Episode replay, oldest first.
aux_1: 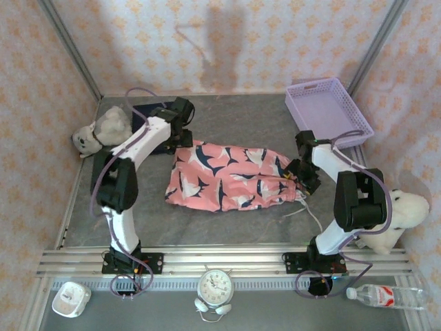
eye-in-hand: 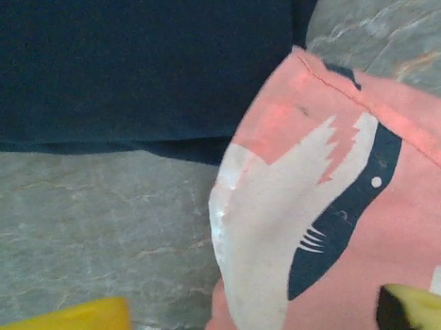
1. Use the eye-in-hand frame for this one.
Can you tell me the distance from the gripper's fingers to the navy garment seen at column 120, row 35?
12.3cm.
